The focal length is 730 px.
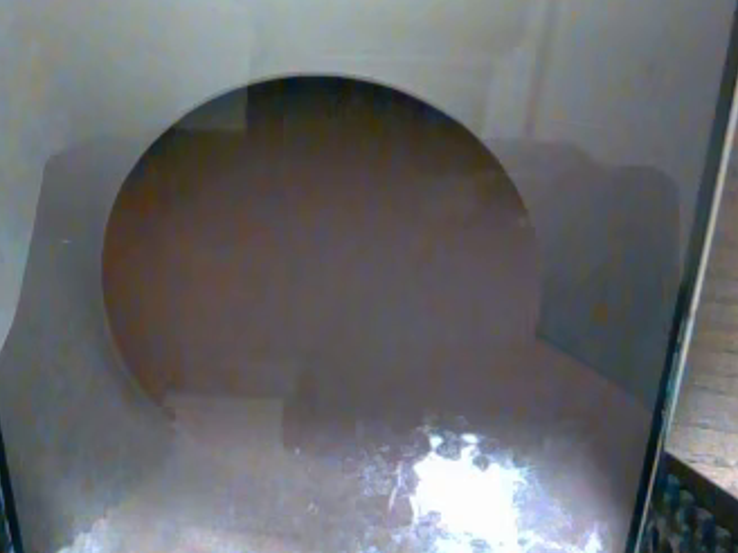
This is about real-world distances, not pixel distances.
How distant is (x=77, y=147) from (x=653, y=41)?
5.8cm

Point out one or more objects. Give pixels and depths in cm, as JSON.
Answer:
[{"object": "phone", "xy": [320, 216], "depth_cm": 7.5}]

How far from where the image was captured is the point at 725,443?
0.318 ft

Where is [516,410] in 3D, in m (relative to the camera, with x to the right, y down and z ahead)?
(0.017, 0.015, 0.085)

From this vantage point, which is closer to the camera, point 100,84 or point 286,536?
point 100,84

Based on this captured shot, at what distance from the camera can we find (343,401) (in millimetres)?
83

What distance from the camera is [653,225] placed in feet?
0.258

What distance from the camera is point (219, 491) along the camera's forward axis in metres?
0.087

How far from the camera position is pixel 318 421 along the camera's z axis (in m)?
0.084

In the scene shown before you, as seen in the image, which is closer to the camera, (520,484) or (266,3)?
(266,3)

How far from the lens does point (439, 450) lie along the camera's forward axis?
8.6 centimetres

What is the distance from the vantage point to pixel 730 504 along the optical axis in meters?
0.083

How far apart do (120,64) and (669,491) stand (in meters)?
0.079

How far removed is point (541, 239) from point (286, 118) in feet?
0.096

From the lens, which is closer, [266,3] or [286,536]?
[266,3]

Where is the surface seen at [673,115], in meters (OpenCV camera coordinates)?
(0.031, -0.016, 0.075)

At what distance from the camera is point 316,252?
0.076 meters
